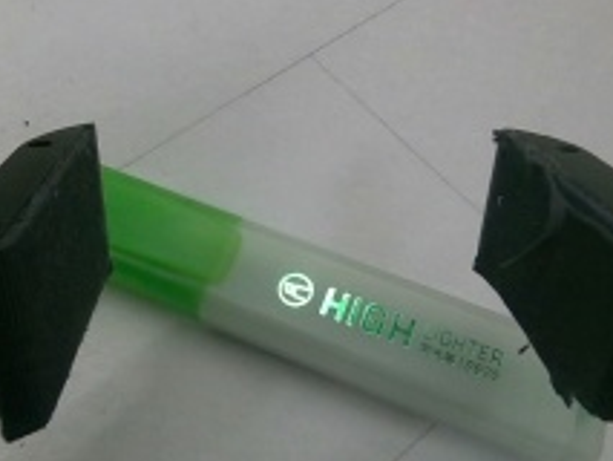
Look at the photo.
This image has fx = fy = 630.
The estimated depth of the highlighter at [332, 318] from the camera is 13 centimeters.
Of the spot at [289, 266] and the spot at [410, 41], the one with the larger depth is the spot at [410, 41].
Measured from the camera, the spot at [73, 387] is 13 centimeters away.
The distance from the camera to the spot at [602, 335] is 8 centimeters.
Looking at the spot at [433, 329] and the spot at [76, 59], the camera sits closer to the spot at [433, 329].
The depth of the spot at [176, 401] is 13 centimeters.
A straight line from the spot at [289, 266] to the spot at [433, 329] would be 3 centimeters long.
